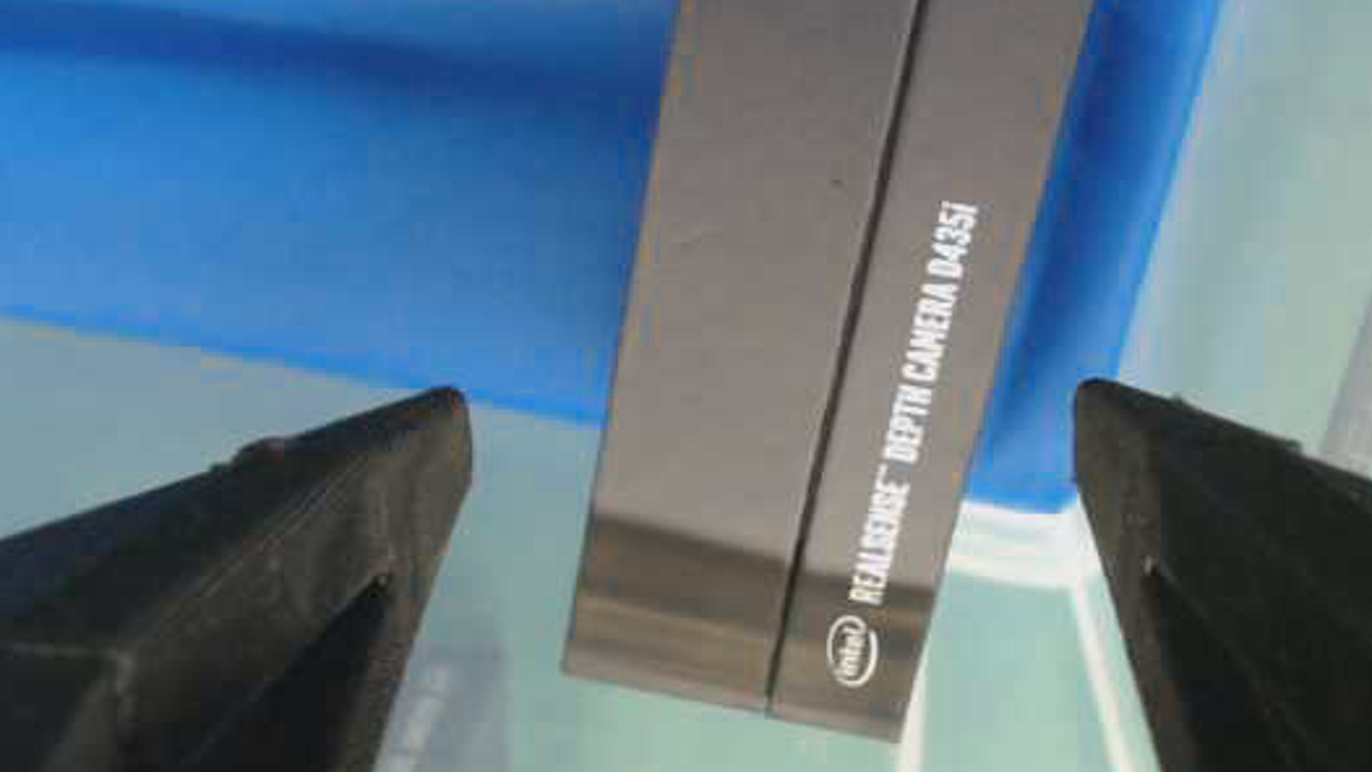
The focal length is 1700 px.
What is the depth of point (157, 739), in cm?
9.7
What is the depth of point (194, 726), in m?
0.10
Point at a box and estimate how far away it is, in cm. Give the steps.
Location: (835, 215)
Opposite edges: (651, 168), (1027, 244)
Size in the image = √((1027 − 651)² + (244 − 168)²) = 384 px
Actual size ≈ 5.2 cm
Depth = focal length × actual size / size in the image = 1700 × 5.2 / 384 = 23.0 cm
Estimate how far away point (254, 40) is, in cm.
30.9
